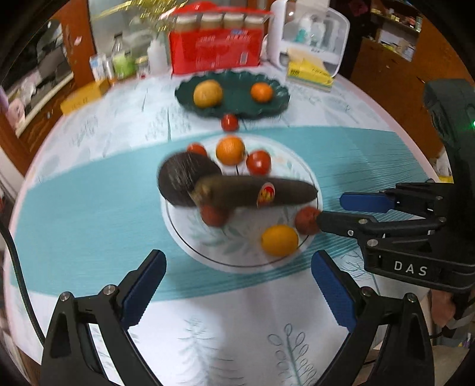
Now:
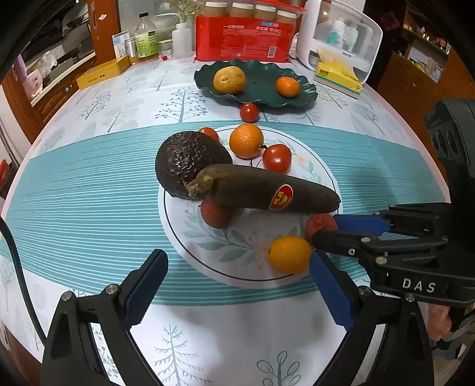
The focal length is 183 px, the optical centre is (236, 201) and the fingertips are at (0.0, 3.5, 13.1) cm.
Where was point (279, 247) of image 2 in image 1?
[270, 236]
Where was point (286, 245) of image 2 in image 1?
[275, 233]
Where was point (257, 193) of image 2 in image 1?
[246, 194]
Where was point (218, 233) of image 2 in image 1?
[217, 231]
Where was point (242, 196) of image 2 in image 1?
[234, 199]
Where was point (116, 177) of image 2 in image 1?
[117, 196]
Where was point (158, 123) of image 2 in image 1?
[149, 143]
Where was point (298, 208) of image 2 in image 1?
[281, 201]
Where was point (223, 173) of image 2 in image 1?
[216, 182]
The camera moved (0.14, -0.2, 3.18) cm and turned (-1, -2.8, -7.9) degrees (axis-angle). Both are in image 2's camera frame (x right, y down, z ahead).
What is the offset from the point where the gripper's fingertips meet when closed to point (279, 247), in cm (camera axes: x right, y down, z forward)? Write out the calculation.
Same point in image 1: (270, 236)
Lens distortion: too large to triangulate
Depth ≈ 13.3 cm
Right of the camera ≈ 3.3 cm
Down from the camera ≈ 3.5 cm
From the fingertips = (right, down, depth) - fingertips = (3.3, 3.5, 13.3) - (0.0, 3.5, 13.1) = (3.3, 0.0, 0.2) cm
If I closed now, would that point be between the fingertips? maybe
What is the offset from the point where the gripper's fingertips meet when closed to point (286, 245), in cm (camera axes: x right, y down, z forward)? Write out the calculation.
Same point in image 1: (275, 233)
Lens distortion: too large to triangulate
Depth ≈ 13.3 cm
Right of the camera ≈ 3.8 cm
Down from the camera ≈ 3.3 cm
From the fingertips = (right, down, depth) - fingertips = (3.8, 3.3, 13.3) - (0.0, 3.5, 13.1) = (3.8, -0.2, 0.2) cm
If I closed now, would that point be between the fingertips? maybe
